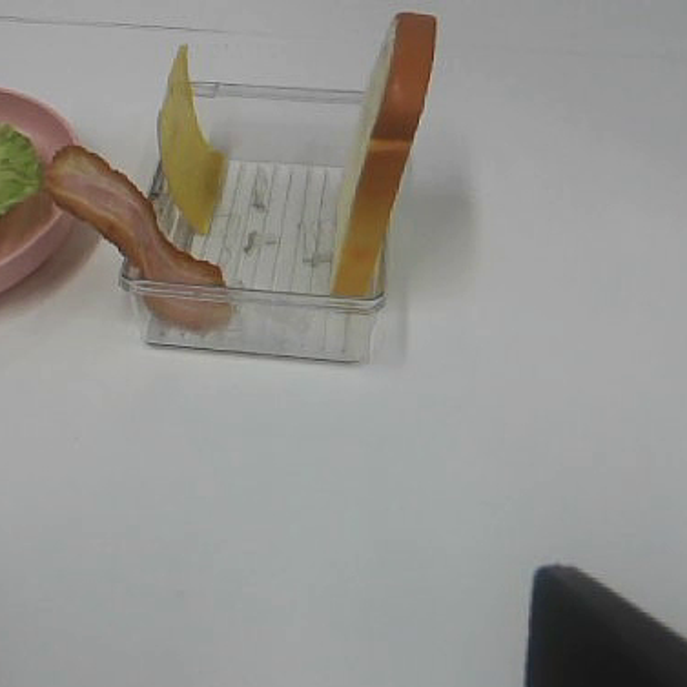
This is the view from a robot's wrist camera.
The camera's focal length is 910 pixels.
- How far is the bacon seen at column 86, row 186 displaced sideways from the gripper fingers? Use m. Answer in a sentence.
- The lateral move that lines the hand up with the bacon seen at column 86, row 186 is 0.07 m left.
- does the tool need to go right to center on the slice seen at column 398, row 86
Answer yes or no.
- yes
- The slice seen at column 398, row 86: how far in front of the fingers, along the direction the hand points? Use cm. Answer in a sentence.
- The remaining forward travel before the fingers are even with the slice seen at column 398, row 86 is 35 cm.
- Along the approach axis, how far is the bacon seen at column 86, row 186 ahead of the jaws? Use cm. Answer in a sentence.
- To be level with the bacon seen at column 86, row 186, the gripper must still advance 36 cm.
